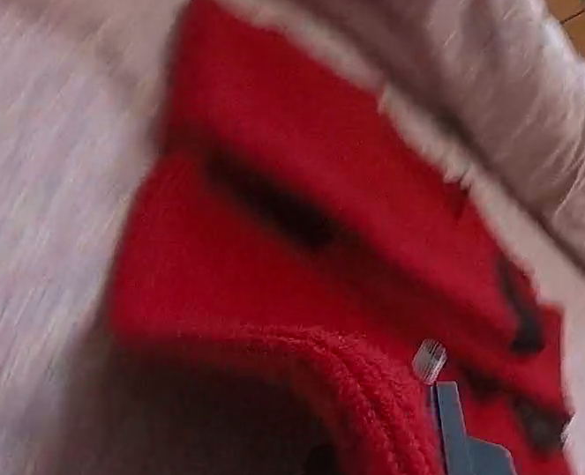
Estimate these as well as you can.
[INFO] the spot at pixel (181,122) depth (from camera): 27.6 centimetres
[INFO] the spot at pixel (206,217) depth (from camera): 27.0 centimetres
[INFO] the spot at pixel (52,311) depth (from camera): 19.1 centimetres
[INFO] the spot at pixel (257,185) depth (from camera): 29.7 centimetres
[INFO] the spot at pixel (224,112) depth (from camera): 28.4 centimetres
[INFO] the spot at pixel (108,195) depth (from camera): 23.8 centimetres
